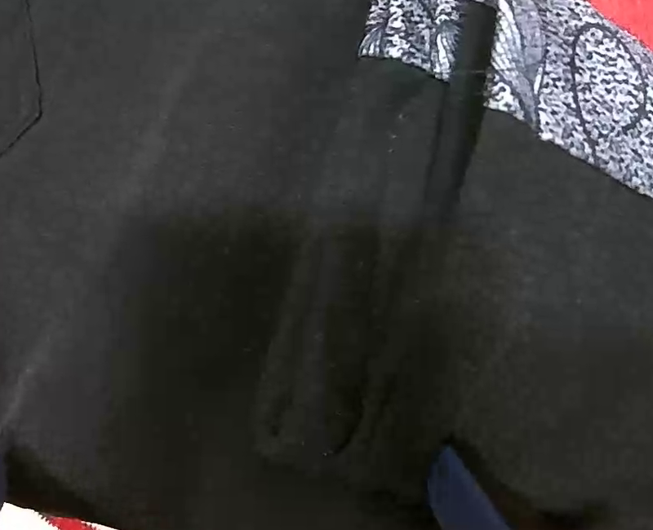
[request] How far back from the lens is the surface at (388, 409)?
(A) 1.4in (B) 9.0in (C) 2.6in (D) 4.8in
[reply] (D)
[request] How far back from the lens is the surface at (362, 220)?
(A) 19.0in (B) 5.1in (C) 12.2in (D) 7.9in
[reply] (B)
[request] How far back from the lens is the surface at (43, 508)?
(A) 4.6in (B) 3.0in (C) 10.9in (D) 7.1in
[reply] (A)
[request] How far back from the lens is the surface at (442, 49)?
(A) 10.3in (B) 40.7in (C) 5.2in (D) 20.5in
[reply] (C)
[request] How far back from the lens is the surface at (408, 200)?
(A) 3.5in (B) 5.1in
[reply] (B)
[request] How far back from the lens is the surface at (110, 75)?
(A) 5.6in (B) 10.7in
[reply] (A)
